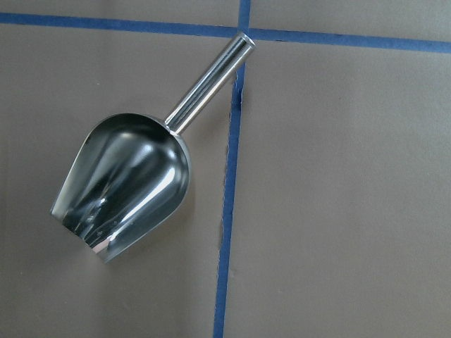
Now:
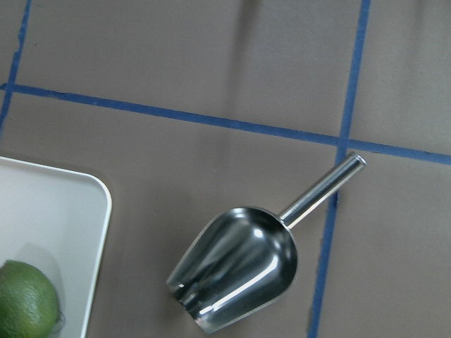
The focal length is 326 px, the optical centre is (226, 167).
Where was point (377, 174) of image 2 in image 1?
[283, 67]
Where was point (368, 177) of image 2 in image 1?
[274, 70]
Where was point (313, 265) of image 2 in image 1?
[220, 176]
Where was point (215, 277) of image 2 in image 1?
[107, 198]
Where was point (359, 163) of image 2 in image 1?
[245, 43]
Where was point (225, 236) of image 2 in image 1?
[109, 151]
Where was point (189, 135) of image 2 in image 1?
[64, 43]
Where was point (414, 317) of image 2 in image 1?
[332, 218]
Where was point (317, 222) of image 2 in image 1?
[220, 129]
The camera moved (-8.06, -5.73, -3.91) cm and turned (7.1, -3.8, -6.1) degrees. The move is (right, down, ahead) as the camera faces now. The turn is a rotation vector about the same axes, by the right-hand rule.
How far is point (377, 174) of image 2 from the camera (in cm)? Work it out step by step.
Match in image 1: (283, 67)
Lens distortion: small
With the camera's turn undone = (283, 67) rotated by (-7.1, 3.8, 6.1) degrees = (312, 116)
Parallax in x = 312 - 377 = -65 px
Pixels from centre = 312 - 226 = 86 px
Depth = (focal length * move right - pixels from centre * move ahead) / parallax = (326 * (-8.06) - 86 * (-3.91)) / (-65) = (-2627.56 - (-336.26)) / (-65) = -2291.3 / (-65) = 35.3 cm
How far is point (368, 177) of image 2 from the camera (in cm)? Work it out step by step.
Match in image 1: (274, 70)
Lens distortion: small
With the camera's turn undone = (274, 70) rotated by (-7.1, 3.8, 6.1) degrees = (303, 118)
Parallax in x = 303 - 368 = -65 px
Pixels from centre = 303 - 226 = 77 px
Depth = (focal length * move right - pixels from centre * move ahead) / parallax = (326 * (-8.06) - 77 * (-3.91)) / (-65) = (-2627.56 - (-301.07)) / (-65) = -2326.49 / (-65) = 35.8 cm
